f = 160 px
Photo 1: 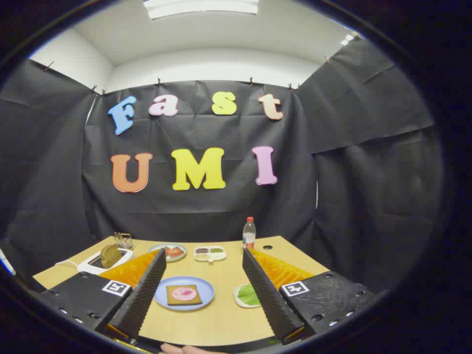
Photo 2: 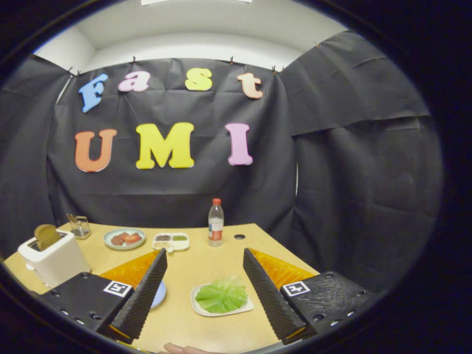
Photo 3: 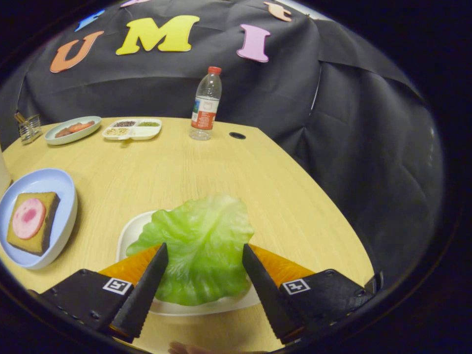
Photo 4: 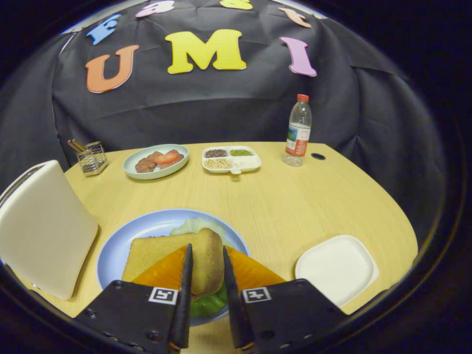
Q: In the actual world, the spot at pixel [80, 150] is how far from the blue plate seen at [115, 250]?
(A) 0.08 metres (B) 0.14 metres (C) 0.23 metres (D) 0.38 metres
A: D
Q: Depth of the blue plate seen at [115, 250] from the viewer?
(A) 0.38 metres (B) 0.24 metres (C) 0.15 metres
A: C
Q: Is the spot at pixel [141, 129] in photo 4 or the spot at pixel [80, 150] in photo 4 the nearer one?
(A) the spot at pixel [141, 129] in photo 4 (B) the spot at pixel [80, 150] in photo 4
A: B
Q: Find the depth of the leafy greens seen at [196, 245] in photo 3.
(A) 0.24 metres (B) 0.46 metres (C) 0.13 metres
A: C
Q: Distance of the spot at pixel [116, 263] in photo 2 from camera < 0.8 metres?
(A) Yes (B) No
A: A
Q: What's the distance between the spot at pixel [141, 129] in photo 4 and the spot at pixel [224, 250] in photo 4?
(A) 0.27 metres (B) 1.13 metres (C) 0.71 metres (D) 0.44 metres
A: C
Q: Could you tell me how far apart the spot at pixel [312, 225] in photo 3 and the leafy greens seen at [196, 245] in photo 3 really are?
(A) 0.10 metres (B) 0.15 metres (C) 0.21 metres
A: C
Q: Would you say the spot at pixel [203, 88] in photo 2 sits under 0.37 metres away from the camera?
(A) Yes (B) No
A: B
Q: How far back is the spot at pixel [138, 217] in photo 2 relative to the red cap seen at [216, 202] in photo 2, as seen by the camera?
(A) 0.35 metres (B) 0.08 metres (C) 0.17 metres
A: C
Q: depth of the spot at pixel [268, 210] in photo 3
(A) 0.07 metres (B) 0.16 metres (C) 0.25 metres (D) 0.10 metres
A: C
